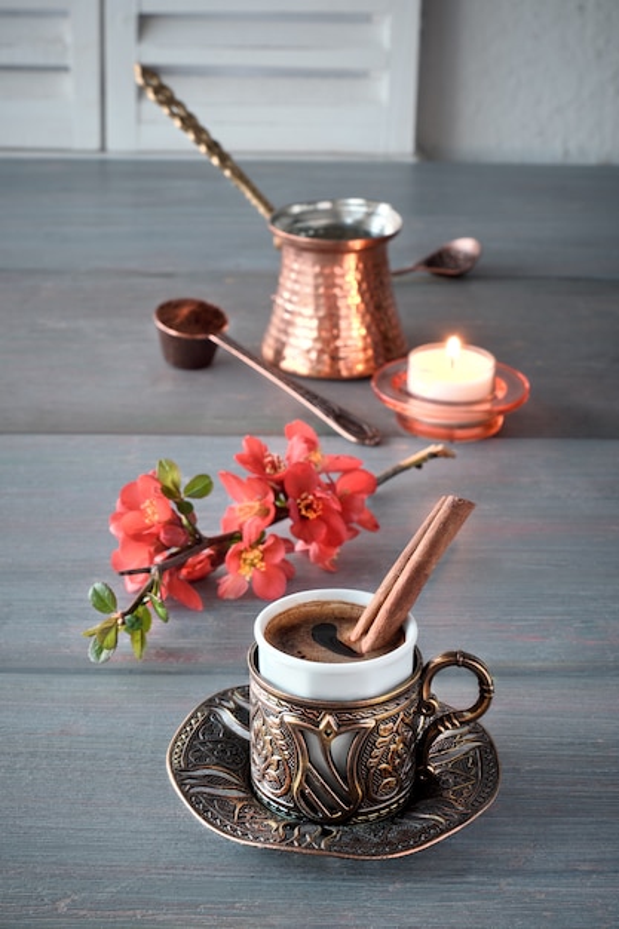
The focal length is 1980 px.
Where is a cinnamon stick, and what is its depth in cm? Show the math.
Pixel: (408, 575)
Opposite edges: (359, 650), (460, 497)
Apparent span = sqrt((460 - 359)^2 + (650 - 497)^2) = 183 px
Physical span: about 6.0 cm
Distance from the camera = focal length * physical span / apparent span = 1980 * 6.0 / 183 = 64.9 cm
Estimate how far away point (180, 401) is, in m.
0.99
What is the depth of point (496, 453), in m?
0.93
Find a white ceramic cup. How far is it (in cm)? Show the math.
Pixel: (339, 671)
Opposite edges: (257, 644), (411, 670)
Apparent span = sqrt((411 - 257)^2 + (670 - 644)^2) = 156 px
Physical span: about 5.0 cm
Distance from the camera = focal length * physical span / apparent span = 1980 * 5.0 / 156 = 63.5 cm
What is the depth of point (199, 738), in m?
0.67
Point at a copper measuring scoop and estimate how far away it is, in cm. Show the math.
Pixel: (199, 349)
Opposite edges: (155, 310), (377, 441)
Apparent span = sqrt((377 - 155)^2 + (441 - 310)^2) = 258 px
Physical span: about 13.5 cm
Distance from the camera = focal length * physical span / apparent span = 1980 * 13.5 / 258 = 103.6 cm
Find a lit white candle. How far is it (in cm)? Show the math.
Pixel: (450, 373)
Opposite edges: (407, 370), (493, 374)
Apparent span = sqrt((493 - 407)^2 + (374 - 370)^2) = 86 px
Physical span: about 4.1 cm
Distance from the camera = focal length * physical span / apparent span = 1980 * 4.1 / 86 = 94.4 cm
